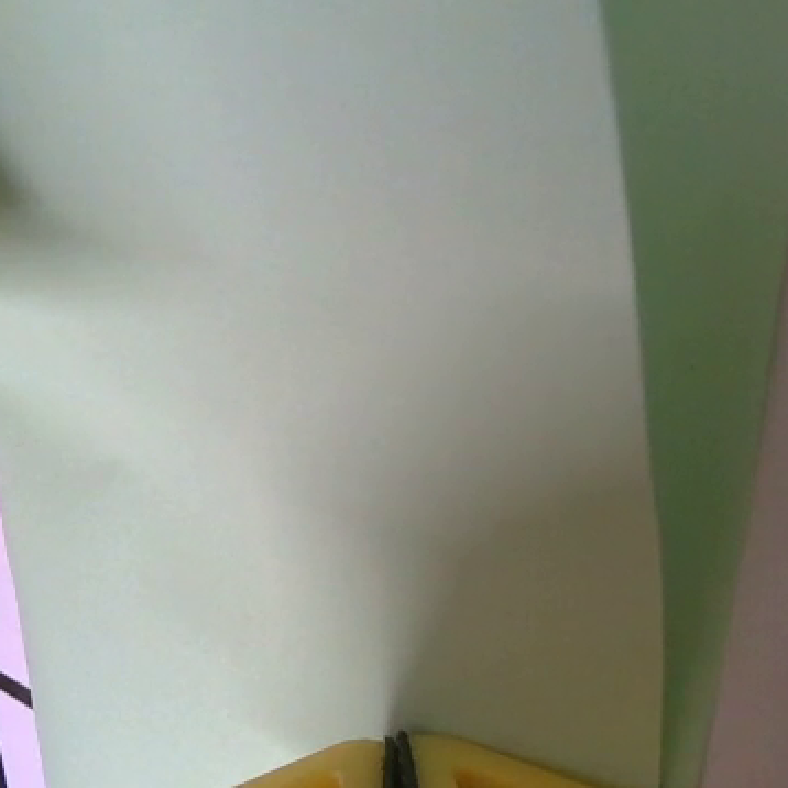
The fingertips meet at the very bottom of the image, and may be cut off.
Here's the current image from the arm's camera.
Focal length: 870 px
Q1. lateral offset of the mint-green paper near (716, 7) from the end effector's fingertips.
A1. Probably 1.9 centimetres to the right.

